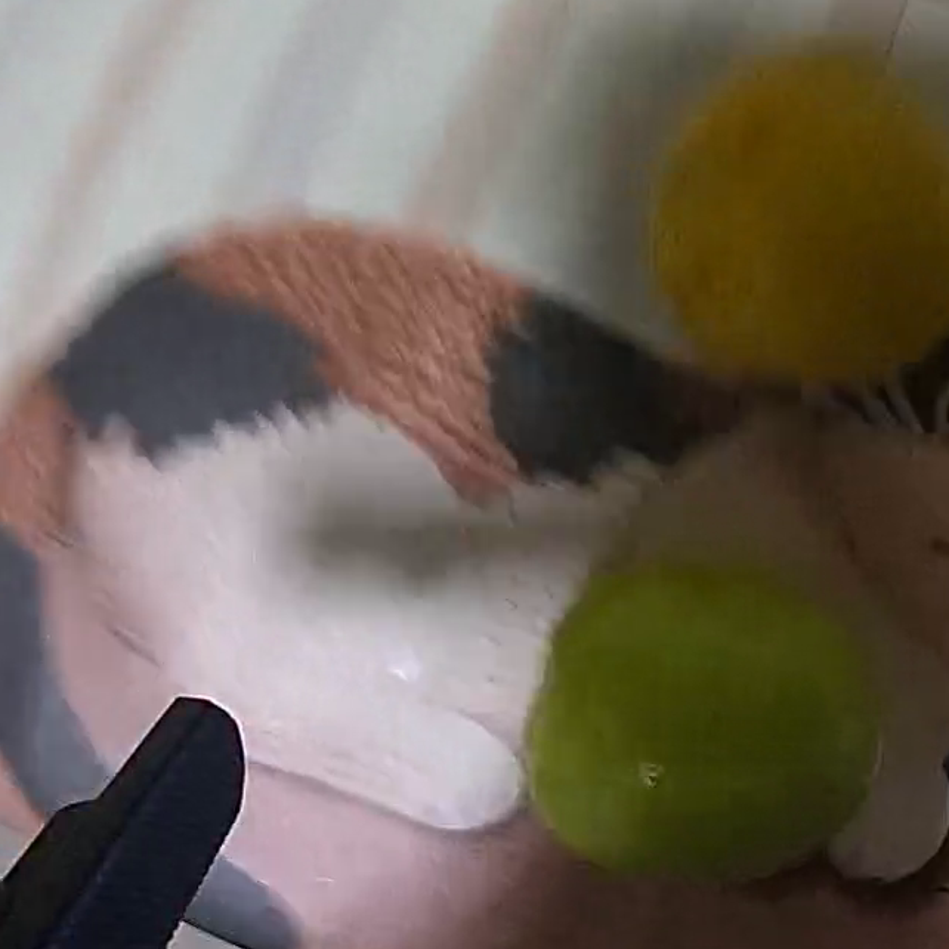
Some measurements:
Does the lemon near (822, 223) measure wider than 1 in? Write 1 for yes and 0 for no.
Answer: 1
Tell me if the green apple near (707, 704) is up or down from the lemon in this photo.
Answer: Down
